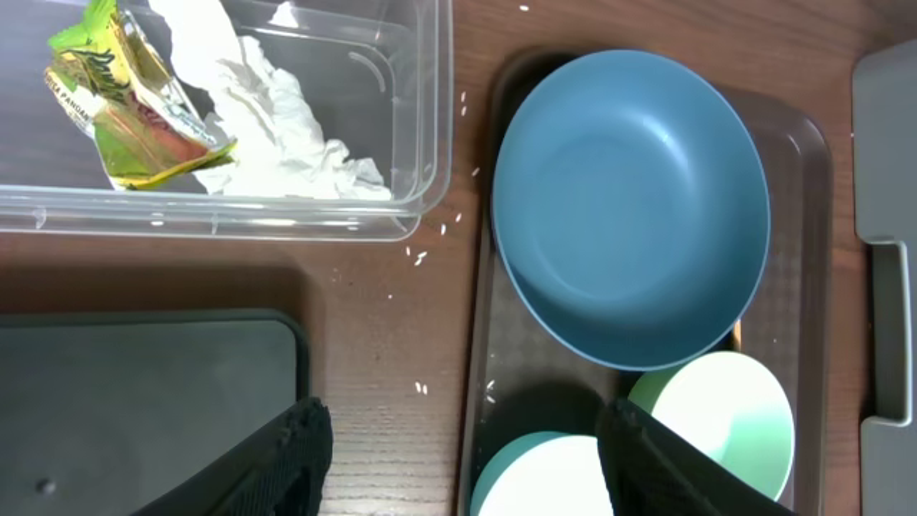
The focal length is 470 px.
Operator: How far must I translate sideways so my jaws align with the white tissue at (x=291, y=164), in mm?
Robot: I'd say 85 mm left.
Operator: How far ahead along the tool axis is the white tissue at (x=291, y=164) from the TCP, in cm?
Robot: 15.9 cm forward.
